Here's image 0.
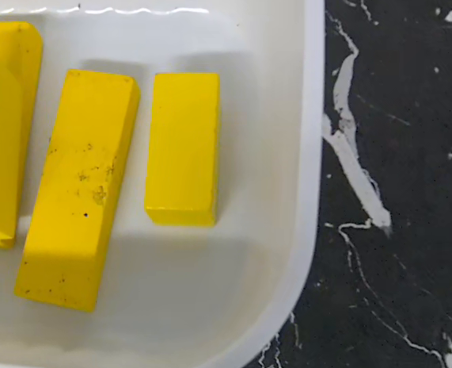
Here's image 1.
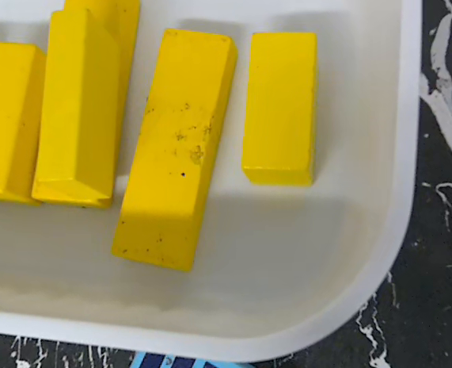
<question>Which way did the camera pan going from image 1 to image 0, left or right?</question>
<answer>right</answer>
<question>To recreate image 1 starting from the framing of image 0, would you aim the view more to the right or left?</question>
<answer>left</answer>
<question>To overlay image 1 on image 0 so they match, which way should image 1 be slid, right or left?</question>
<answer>left</answer>
